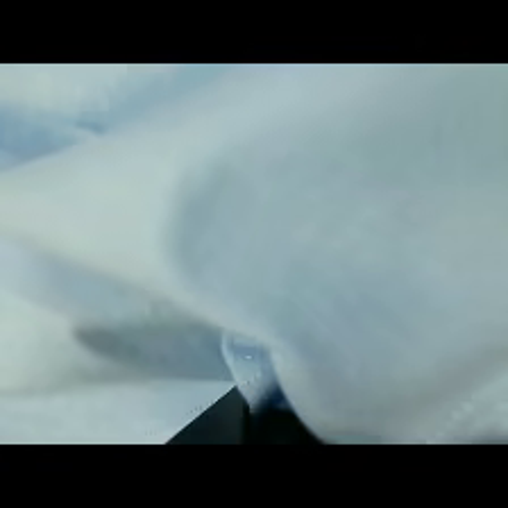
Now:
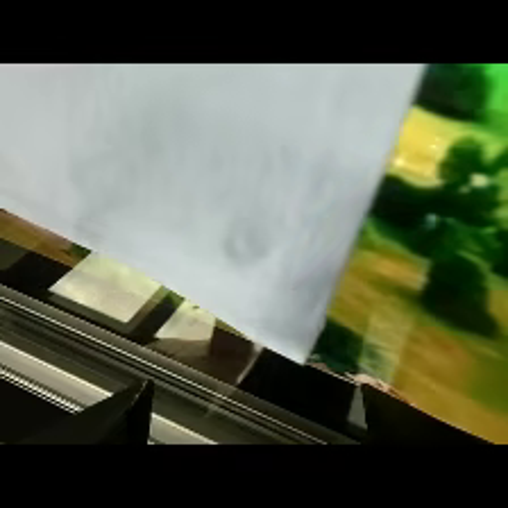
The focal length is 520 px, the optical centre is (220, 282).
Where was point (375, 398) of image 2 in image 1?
on the gripper
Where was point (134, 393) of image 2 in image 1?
on the gripper
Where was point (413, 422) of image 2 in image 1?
on the gripper
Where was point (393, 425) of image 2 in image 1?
on the gripper
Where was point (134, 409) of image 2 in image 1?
on the gripper
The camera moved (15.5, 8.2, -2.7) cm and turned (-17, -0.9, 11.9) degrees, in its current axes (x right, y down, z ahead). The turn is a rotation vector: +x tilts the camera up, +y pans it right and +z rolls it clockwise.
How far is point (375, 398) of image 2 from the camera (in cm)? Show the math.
Same point in image 1: it moves with the camera, so can't triangulate
Depth by eye ≈ 14.2 cm
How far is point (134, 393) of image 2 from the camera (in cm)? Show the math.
Same point in image 1: it moves with the camera, so can't triangulate
Depth by eye ≈ 14.9 cm
